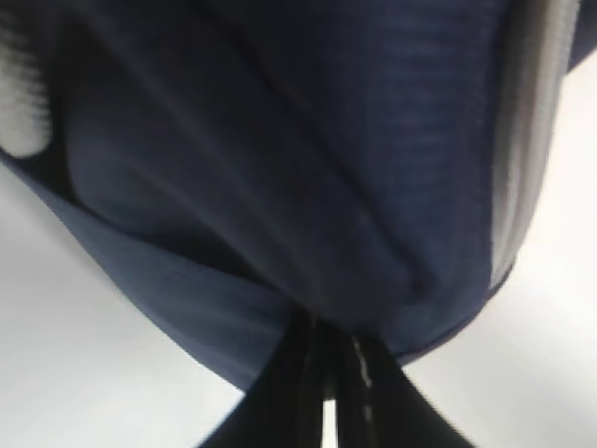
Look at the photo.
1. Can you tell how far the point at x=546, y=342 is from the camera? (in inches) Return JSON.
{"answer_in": 11.4}
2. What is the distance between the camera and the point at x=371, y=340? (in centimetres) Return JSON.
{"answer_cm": 10.3}
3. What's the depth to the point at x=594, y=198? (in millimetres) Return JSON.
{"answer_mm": 301}
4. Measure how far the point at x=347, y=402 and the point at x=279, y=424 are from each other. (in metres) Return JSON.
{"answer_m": 0.020}
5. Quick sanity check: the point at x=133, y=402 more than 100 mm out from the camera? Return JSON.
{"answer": true}
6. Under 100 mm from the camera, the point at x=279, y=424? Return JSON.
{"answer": true}
